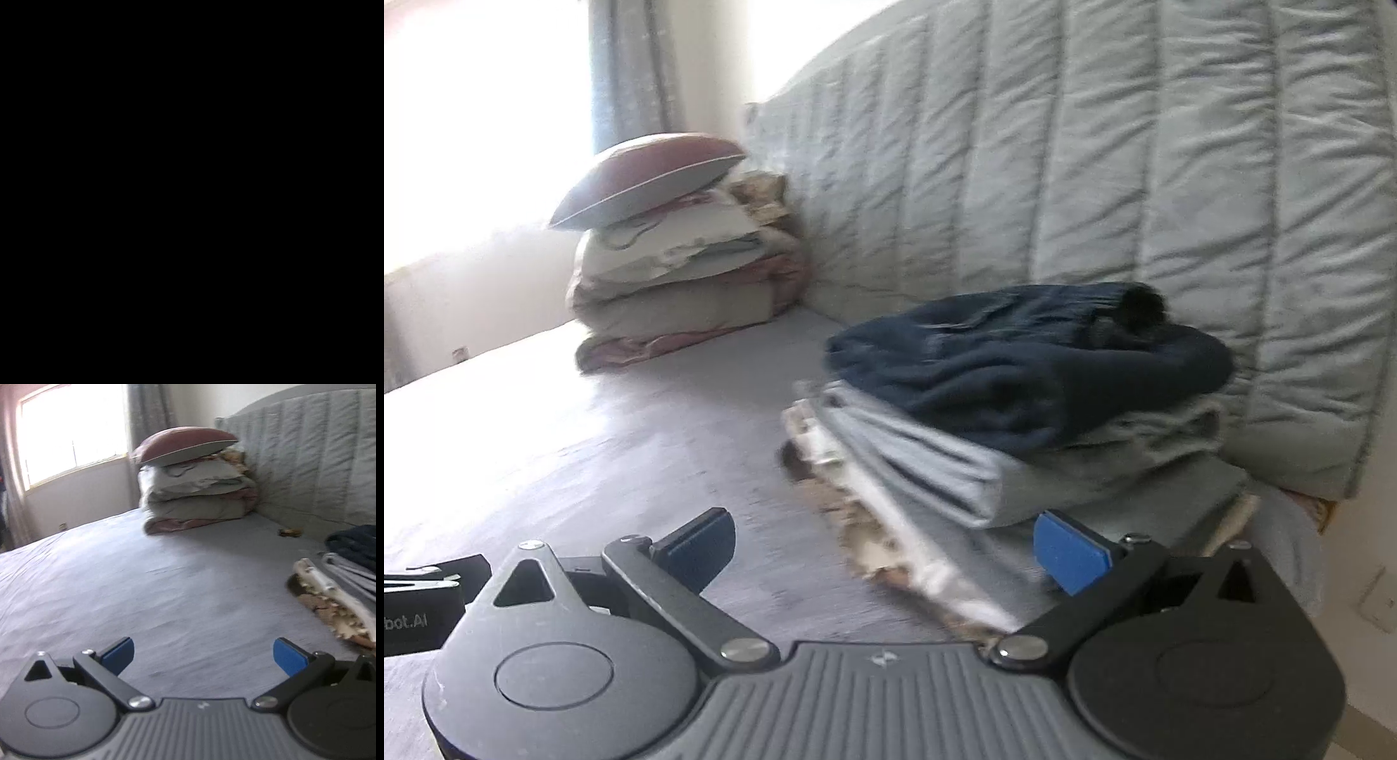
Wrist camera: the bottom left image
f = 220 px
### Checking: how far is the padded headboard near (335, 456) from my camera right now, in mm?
It's 509 millimetres away.

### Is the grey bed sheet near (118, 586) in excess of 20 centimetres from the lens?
yep

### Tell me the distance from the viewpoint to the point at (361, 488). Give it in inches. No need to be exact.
Roughly 17 inches.

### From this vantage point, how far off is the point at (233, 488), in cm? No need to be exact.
That's 86 centimetres.

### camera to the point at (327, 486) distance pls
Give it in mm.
Approximately 569 millimetres.

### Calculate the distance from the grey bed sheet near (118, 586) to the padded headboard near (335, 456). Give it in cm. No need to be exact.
Straight line: 79 centimetres.

